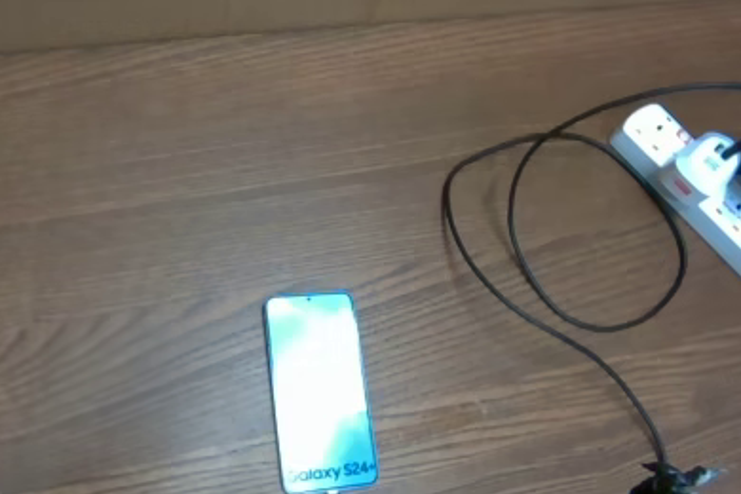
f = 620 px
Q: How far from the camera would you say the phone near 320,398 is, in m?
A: 0.493 m
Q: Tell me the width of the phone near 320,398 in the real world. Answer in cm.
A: 7.7 cm
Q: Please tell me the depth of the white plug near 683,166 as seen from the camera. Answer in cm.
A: 56.7 cm
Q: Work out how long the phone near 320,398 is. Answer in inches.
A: 6.1 in
